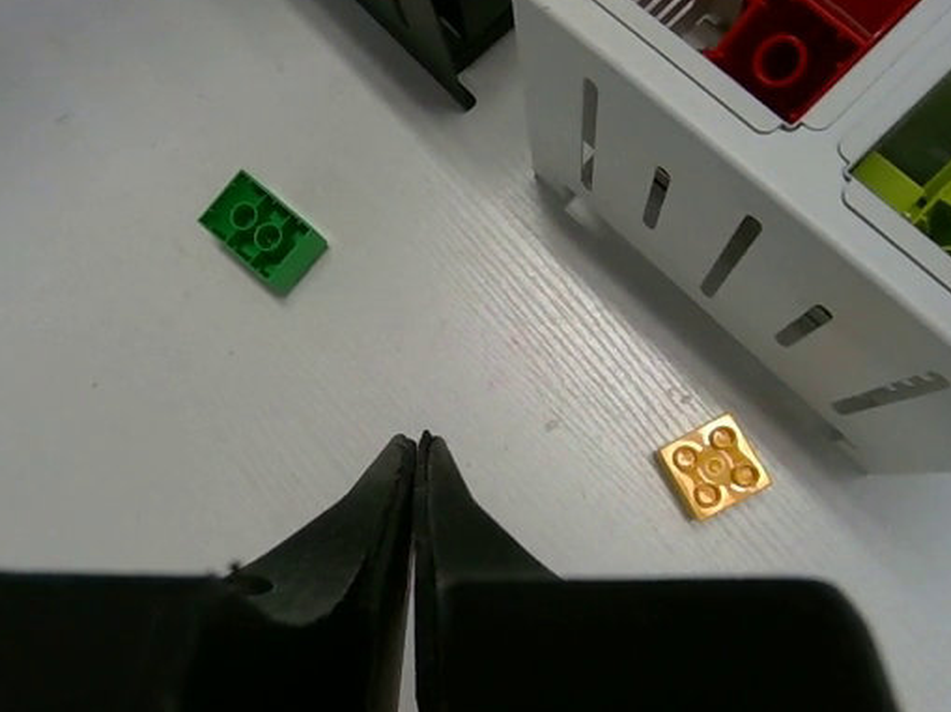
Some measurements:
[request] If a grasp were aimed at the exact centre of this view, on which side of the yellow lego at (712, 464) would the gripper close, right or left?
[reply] left
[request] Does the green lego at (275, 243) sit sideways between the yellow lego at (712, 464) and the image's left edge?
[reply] yes
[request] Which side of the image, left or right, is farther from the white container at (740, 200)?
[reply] left
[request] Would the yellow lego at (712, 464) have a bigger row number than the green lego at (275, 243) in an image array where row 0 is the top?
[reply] yes
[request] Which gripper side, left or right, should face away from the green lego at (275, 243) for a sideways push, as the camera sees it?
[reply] right
